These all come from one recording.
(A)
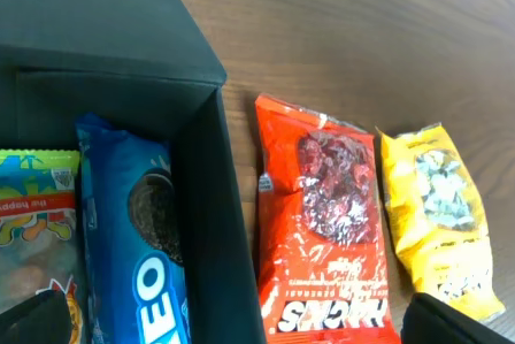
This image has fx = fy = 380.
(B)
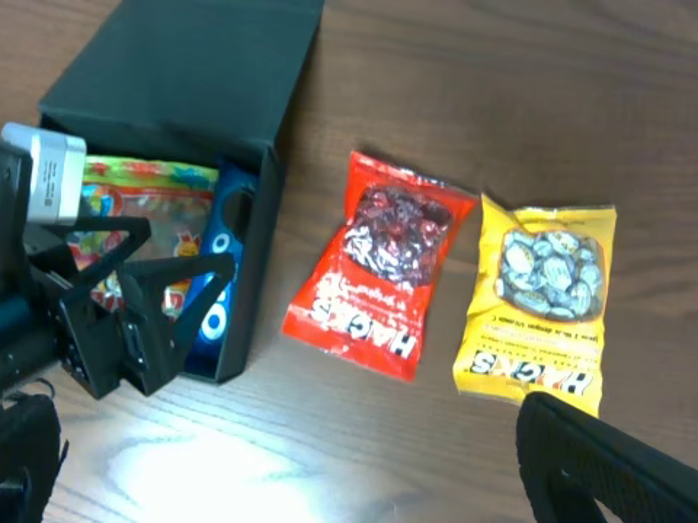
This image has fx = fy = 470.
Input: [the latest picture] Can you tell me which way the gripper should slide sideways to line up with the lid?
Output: left
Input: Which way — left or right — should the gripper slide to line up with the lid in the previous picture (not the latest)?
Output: left
